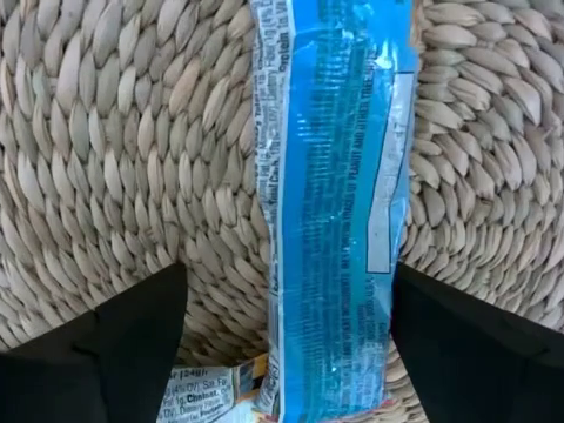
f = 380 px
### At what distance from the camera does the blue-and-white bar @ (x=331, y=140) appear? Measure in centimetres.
approximately 8.0 cm

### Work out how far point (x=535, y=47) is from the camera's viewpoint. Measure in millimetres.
approximately 89 mm

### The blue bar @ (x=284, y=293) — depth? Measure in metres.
approximately 0.088 m

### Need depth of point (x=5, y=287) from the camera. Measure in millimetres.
approximately 103 mm

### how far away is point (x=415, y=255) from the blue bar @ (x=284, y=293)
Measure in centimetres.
approximately 4.2 cm

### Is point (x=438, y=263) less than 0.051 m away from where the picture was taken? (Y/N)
N

